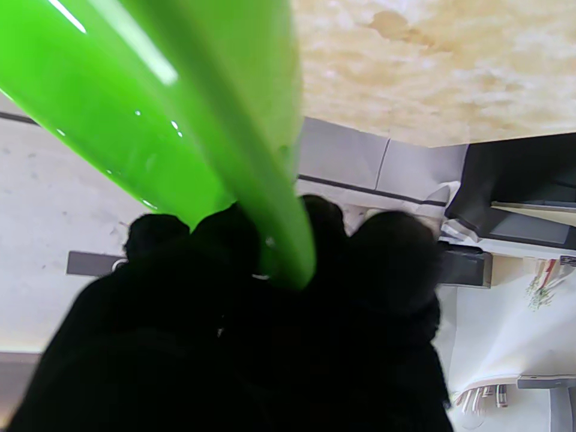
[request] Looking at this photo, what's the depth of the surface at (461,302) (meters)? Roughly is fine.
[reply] 1.4 metres
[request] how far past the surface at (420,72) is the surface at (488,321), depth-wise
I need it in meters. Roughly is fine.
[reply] 1.2 metres
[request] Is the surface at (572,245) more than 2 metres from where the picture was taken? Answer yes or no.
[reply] No
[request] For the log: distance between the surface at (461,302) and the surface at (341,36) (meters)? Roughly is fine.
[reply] 1.4 metres
